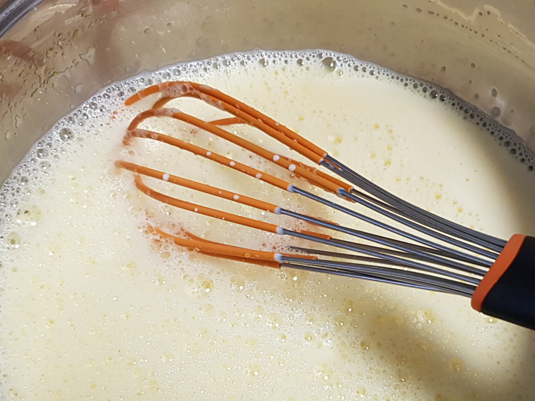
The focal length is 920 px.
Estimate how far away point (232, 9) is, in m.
0.357
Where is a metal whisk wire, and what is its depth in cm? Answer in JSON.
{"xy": [357, 258], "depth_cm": 29.7}
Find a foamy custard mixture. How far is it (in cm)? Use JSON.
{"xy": [276, 345], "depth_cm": 32.0}
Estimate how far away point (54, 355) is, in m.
0.318
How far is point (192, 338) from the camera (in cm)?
32.1
